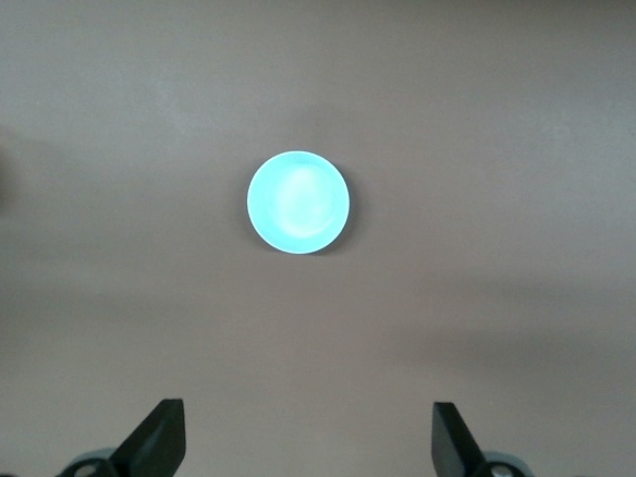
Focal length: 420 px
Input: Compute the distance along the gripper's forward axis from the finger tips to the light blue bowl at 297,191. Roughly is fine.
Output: 15 in
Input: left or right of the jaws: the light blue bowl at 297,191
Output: left
